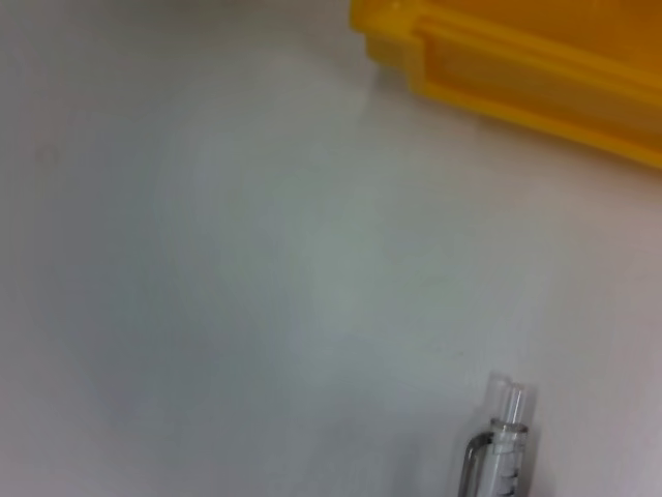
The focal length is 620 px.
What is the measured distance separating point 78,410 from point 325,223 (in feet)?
0.319

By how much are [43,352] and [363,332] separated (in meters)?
0.101

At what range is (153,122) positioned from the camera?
0.204 metres

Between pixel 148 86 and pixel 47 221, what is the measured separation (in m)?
0.054

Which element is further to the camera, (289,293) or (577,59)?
(289,293)

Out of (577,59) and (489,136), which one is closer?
(577,59)

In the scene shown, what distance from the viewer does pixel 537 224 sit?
19.4 centimetres

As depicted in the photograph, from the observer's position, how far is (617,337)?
19.0 cm

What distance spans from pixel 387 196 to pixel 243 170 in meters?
0.047

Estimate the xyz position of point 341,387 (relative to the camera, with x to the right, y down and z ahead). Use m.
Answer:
(0.001, 0.043, 0.194)

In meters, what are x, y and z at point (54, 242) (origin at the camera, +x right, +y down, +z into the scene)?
(-0.091, -0.002, 0.203)

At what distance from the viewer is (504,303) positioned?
0.632 feet

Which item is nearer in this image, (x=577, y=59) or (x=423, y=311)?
(x=577, y=59)

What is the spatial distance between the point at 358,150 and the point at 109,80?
0.084 meters

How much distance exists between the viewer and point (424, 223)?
0.643ft

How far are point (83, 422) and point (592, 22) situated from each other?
0.660 ft

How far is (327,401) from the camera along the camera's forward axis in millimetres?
194

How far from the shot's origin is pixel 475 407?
0.191m

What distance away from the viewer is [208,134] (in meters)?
0.202

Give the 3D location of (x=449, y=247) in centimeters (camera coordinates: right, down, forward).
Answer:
(3.5, -0.1, 19.5)

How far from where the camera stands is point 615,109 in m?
0.158
